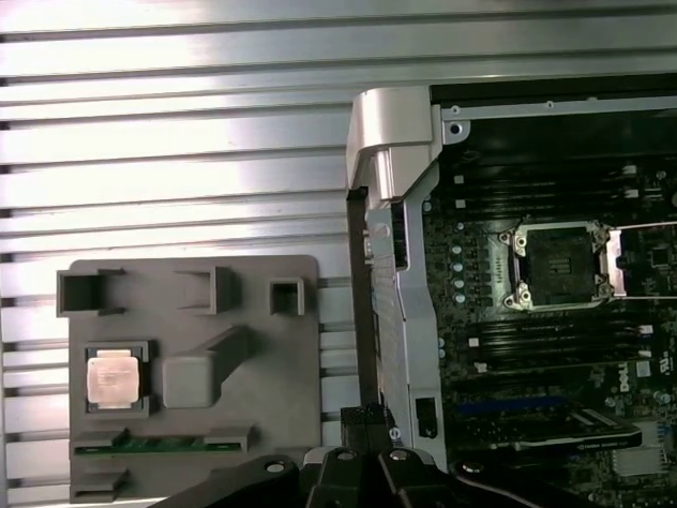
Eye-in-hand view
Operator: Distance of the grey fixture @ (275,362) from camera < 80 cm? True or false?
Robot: true
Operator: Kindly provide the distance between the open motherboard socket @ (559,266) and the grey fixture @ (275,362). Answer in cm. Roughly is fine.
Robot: 26 cm
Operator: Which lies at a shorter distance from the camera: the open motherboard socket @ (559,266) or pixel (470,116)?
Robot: pixel (470,116)
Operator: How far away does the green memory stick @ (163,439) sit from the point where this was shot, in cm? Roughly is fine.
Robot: 36 cm
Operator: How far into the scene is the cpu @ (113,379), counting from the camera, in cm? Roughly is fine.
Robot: 35 cm
